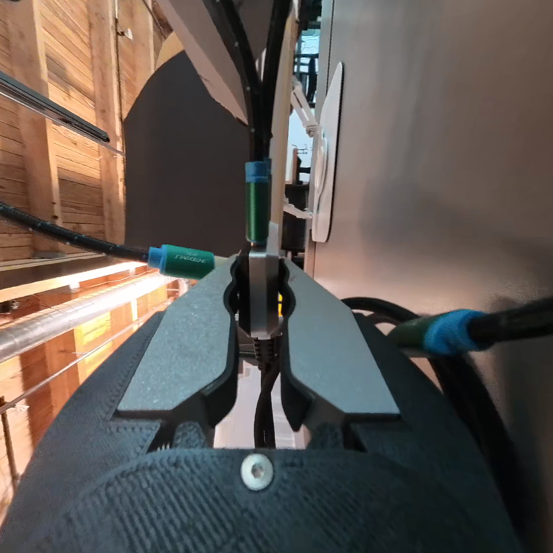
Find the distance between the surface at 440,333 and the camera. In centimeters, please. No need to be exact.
8
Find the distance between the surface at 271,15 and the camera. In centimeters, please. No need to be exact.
11
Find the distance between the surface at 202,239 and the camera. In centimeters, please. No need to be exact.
38
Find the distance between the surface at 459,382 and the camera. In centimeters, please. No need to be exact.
10
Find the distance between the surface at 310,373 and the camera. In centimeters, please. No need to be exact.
7
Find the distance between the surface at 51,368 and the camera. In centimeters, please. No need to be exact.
298
